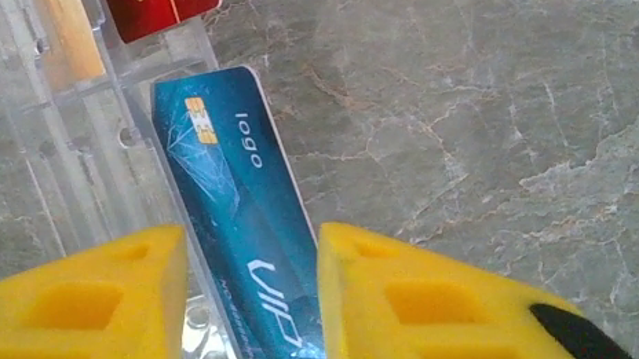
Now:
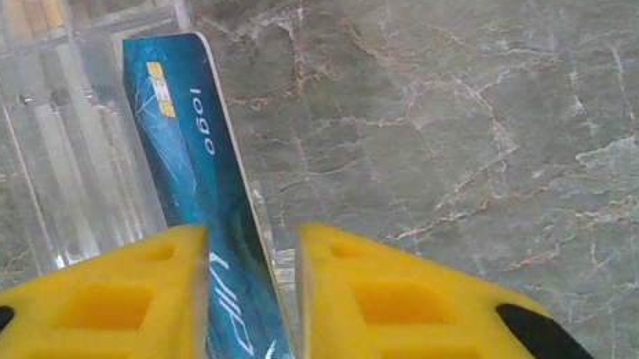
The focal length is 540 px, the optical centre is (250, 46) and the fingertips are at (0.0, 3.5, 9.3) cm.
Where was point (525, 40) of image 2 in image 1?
[468, 78]
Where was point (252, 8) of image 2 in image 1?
[222, 56]
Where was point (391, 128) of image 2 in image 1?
[353, 162]
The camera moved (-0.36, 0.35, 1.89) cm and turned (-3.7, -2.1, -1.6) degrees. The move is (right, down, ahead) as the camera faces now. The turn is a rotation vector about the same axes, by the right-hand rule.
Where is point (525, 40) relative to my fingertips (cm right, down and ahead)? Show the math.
Match in image 1: (468, 78)
Lens distortion: small
With the camera's turn undone = (468, 78) rotated by (3.7, 2.1, 1.6) degrees = (490, 50)
Parallax in x = 490 - 525 = -35 px
Pixels from centre = 490 - 250 = 240 px
Depth = (focal length · move right - pixels from centre · move ahead) / parallax = (540 · (-0.36) - 240 · 1.89) / (-35) = (-194.4 - 453.6) / (-35) = -648 / (-35) = 18.5 cm
Right of the camera = (x - centre x) · depth / focal length = (525 - 250) · 18.5 / 540 = 9.4 cm
Down from the camera = (y - centre y) · depth / focal length = (40 - 46) · 18.5 / 540 = -0.2 cm
Offset = (right, down, depth) - fingertips = (9.4, -0.2, 18.5) - (0.0, 3.5, 9.3) = (9.4, -3.7, 9.2) cm
Is that point where the fingertips would close? no
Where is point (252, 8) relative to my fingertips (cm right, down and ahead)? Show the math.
Match in image 1: (222, 56)
Lens distortion: small
With the camera's turn undone = (222, 56) rotated by (3.7, 2.1, 1.6) degrees = (242, 21)
Parallax in y = 21 - 8 = 13 px
Pixels from centre = 21 - 46 = -25 px
Depth = (focal length · move down - pixels from centre · move ahead) / parallax = (540 · 0.35 - (-25) · 1.89) / 13 = (189 - (-47.25)) / 13 = 236.25 / 13 = 18.2 cm
Right of the camera = (x - centre x) · depth / focal length = (252 - 250) · 18.2 / 540 = 0.1 cm
Down from the camera = (y - centre y) · depth / focal length = (8 - 46) · 18.2 / 540 = -1.3 cm
Offset = (right, down, depth) - fingertips = (0.1, -1.3, 18.2) - (0.0, 3.5, 9.3) = (0.1, -4.8, 8.9) cm
Is that point where the fingertips would close? no
